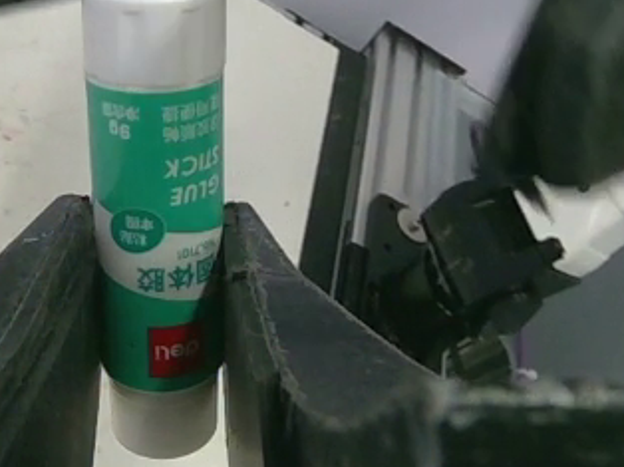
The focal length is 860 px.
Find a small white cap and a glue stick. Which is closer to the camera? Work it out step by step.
Small white cap: at (159, 420), depth: about 13.3 cm
Glue stick: at (154, 12), depth: about 10.8 cm
Depths: 10.8 < 13.3
Closer to the camera: glue stick
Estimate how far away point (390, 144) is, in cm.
72.3
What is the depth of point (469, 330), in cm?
55.6
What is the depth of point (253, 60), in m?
0.706
